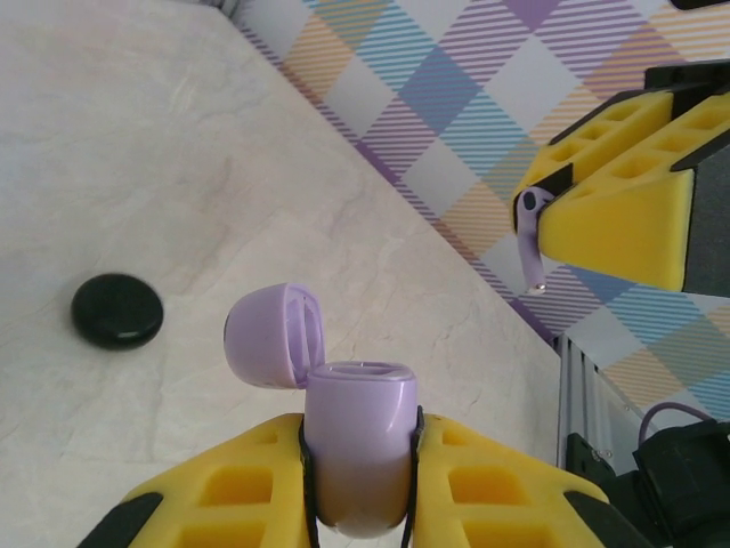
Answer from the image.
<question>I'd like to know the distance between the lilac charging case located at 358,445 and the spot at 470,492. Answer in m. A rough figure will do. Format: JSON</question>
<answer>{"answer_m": 0.02}</answer>
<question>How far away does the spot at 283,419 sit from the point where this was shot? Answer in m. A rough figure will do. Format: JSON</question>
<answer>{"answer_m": 0.09}</answer>
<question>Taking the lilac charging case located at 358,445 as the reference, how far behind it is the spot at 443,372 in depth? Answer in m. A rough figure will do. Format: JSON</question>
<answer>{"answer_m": 0.37}</answer>
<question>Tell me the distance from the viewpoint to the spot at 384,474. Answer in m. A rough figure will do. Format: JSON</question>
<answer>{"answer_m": 0.07}</answer>
